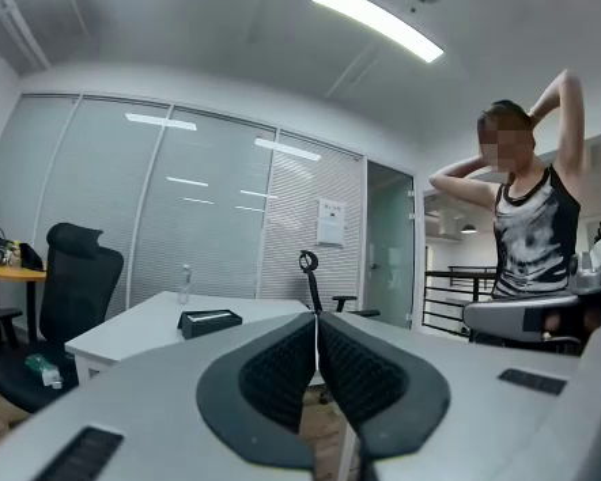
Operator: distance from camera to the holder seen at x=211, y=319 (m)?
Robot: approx. 0.72 metres
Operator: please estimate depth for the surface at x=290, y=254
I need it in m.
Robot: approx. 1.93 metres
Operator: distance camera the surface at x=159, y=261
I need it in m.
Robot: approx. 1.55 metres
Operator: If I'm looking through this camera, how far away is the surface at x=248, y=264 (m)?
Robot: approx. 1.79 metres
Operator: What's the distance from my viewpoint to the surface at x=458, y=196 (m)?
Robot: approx. 0.67 metres
